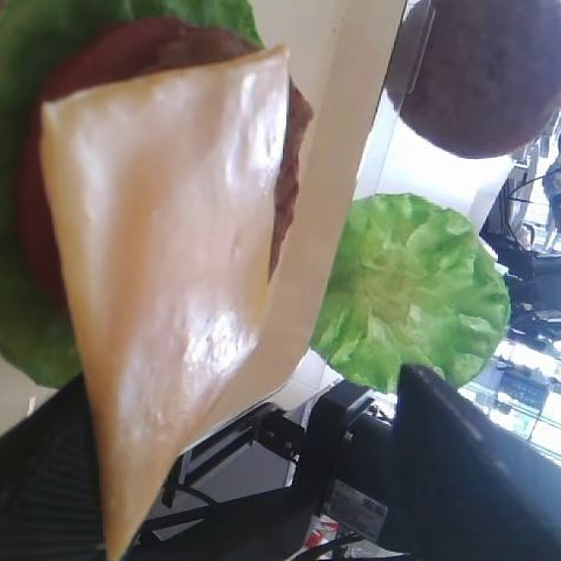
Q1. In the gripper's own frame, what is the left/right and up/down move toward the cheese at [161, 234]? Roughly is fine. Answer in a sentence.
A1. The offset is 2 cm left and 4 cm up.

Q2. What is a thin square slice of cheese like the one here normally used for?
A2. Topping burgers or sandwiches

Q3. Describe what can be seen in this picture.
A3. A slice of cheese is close to the camera, lying over a brown patty, a red round item and some lettuce on a pale surface. Another piece of lettuce and a round brown item are off to the right. Black gripper parts are at the bottom, with a cluttered, brightly lit room behind.

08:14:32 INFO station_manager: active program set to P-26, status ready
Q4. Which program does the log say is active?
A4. P-26

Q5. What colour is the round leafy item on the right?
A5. Light green

